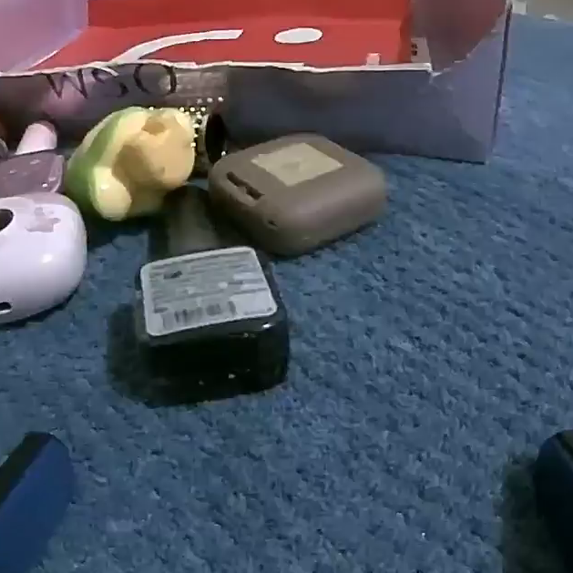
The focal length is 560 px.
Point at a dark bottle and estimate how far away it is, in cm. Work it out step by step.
Pixel: (208, 307)
Opposite edges: (138, 292), (276, 285)
Size in the image = sqrt((276 - 138)^2 + (292 - 285)^2) = 138 px
Actual size: about 3.2 cm
Depth = focal length * actual size / size in the image = 560 * 3.2 / 138 = 13.0 cm
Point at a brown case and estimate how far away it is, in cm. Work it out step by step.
Pixel: (299, 192)
Opposite edges: (225, 216), (379, 168)
Size in the image = sqrt((379 - 225)^2 + (216 - 168)^2) = 161 px
Actual size: about 5.1 cm
Depth = focal length * actual size / size in the image = 560 * 5.1 / 161 = 17.7 cm
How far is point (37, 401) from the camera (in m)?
0.125
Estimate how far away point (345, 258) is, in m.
0.169
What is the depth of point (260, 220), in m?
0.161
